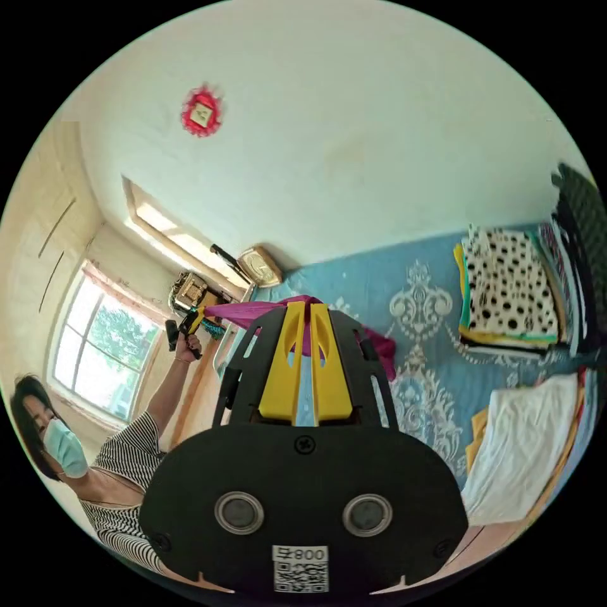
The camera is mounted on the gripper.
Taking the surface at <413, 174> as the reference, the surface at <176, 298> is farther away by 162.5 cm.
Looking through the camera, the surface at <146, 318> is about 225.2 cm away.
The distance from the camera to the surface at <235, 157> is 58.0 cm.
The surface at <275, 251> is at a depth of 117.3 cm.
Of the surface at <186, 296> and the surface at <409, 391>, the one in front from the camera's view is the surface at <409, 391>.
